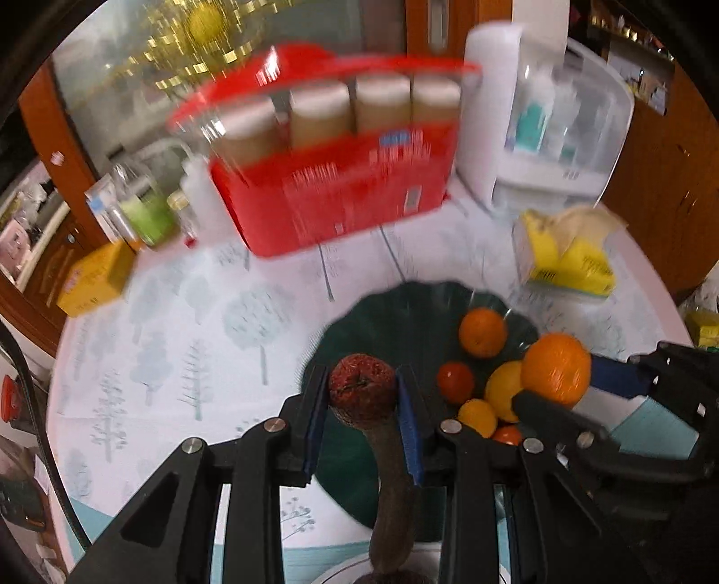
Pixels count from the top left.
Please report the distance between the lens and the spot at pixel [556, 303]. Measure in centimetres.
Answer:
27.7
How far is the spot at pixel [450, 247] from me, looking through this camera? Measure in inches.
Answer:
13.1
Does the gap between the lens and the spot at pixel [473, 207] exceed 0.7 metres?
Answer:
No
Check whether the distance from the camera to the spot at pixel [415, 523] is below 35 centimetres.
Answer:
Yes
